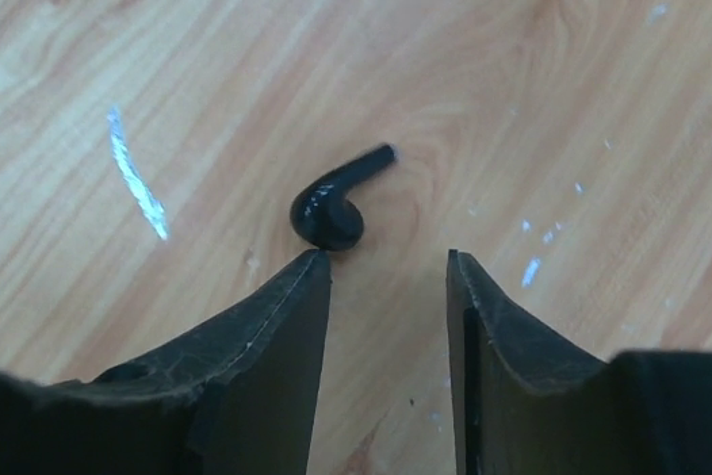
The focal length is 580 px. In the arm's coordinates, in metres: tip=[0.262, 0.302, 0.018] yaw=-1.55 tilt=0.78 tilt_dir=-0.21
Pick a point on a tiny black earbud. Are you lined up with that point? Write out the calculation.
Tiny black earbud: at (328, 223)
Where the gripper would land if it went straight down: (377, 264)
Offset right in the picture ~ -0.013 m
Offset up in the picture ~ 0.012 m
Picture right, in the arm's axes = (cos(yaw), sin(yaw)) = (cos(-1.55), sin(-1.55)) = (0.021, -1.000)
Picture up, in the arm's axes = (-sin(yaw), cos(yaw)) = (1.000, 0.021)
Move = offset right * picture right + offset up * picture up = -0.013 * (0.021, -1.000) + 0.012 * (1.000, 0.021) = (0.012, 0.013) m
Goal = tip + move = (0.262, 0.302) + (0.012, 0.013) = (0.274, 0.315) m
Length of the move = sqrt(0.012**2 + 0.013**2) = 0.018 m
Lined up (within 0.02 m)? 0.018 < 0.02, so yes
